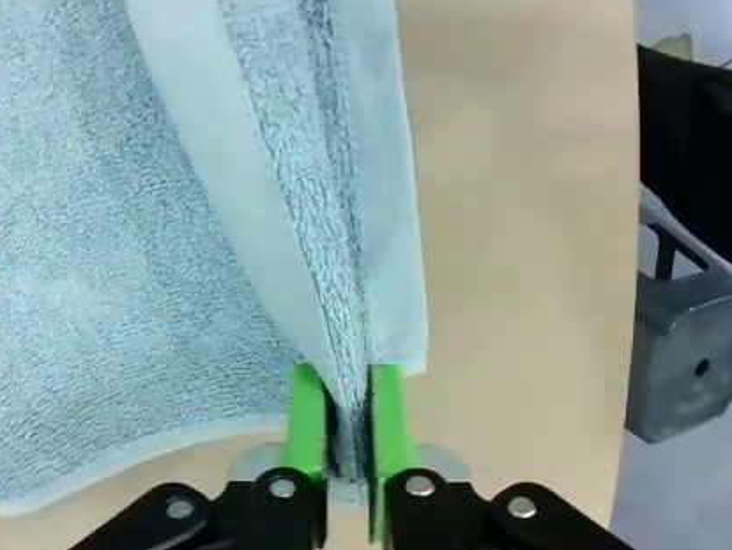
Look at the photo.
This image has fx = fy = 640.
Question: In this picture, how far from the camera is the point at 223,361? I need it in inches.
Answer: ~7.6 in

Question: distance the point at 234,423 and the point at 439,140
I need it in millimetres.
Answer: ~109 mm

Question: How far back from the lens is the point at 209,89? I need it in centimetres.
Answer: ~14.4 cm

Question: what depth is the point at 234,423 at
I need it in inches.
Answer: ~7.8 in

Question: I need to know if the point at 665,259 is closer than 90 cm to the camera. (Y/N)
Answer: N

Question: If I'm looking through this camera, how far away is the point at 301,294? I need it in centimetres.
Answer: ~14.0 cm

